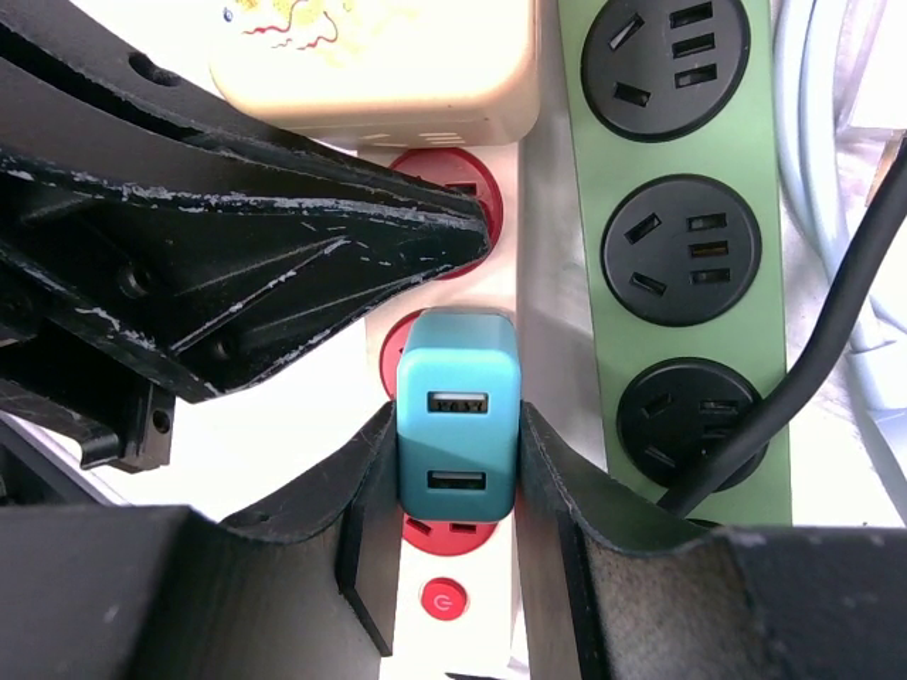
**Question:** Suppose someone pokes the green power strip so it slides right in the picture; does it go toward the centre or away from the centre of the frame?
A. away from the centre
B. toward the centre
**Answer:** A

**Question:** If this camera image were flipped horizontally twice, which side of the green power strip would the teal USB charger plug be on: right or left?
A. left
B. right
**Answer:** A

